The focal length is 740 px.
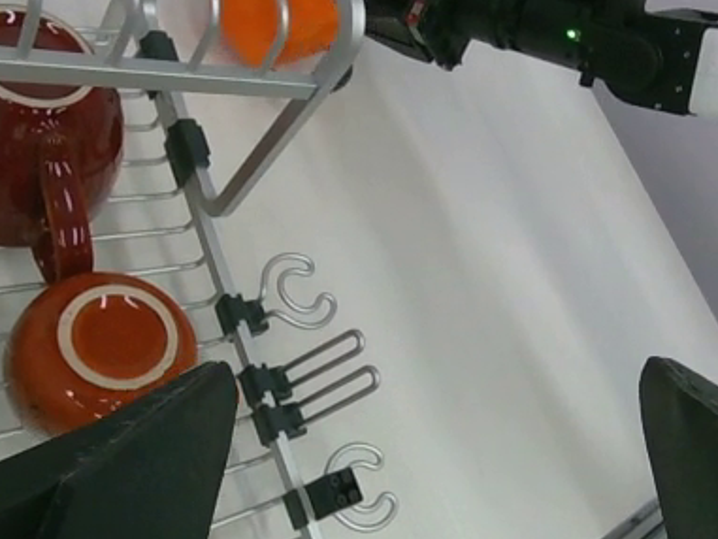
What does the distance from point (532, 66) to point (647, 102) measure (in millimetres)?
371

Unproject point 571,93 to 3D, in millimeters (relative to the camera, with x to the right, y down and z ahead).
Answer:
(245, -202, 828)

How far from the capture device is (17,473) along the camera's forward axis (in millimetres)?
92

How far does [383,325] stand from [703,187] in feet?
1.650

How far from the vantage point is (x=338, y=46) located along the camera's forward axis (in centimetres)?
29.8

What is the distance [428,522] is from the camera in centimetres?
48.9

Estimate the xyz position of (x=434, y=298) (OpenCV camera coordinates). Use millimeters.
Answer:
(60, 23, 579)

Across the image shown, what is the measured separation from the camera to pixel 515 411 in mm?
572

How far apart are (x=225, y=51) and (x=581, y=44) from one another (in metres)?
0.262

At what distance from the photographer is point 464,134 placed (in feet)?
2.261

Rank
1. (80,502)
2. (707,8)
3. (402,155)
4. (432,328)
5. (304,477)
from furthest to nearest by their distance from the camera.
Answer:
(707,8), (402,155), (432,328), (304,477), (80,502)

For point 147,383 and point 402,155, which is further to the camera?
point 402,155

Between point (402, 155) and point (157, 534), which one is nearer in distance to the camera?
point (157, 534)

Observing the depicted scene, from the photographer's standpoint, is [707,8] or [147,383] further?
[707,8]

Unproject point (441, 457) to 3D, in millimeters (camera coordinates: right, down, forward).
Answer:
(59, 133, 518)

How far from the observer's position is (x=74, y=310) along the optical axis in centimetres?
32.8

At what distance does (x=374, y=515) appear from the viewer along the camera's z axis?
47.1 centimetres

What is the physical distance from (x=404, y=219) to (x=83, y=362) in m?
0.329

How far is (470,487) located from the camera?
0.519 metres

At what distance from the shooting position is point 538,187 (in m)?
0.714

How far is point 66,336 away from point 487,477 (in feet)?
1.067

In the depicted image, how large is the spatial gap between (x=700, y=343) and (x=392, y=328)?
0.394 metres

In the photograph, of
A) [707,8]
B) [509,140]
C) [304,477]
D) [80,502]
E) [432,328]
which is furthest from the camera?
[707,8]
